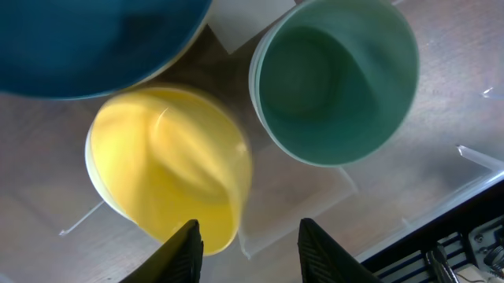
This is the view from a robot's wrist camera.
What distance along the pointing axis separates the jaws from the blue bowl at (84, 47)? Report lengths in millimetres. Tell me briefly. Around 132 mm to go.
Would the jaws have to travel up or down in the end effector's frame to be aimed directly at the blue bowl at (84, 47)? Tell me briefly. Go up.
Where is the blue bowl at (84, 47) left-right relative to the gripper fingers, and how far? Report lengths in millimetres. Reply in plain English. 126 mm left to line up with the blue bowl at (84, 47).
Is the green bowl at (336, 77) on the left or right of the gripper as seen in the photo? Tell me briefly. From what I can see, right.
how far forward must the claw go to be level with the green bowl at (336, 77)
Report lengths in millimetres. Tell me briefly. That'd be 125 mm.
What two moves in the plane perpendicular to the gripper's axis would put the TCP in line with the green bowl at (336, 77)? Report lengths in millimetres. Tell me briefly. It's 64 mm right and 31 mm up.
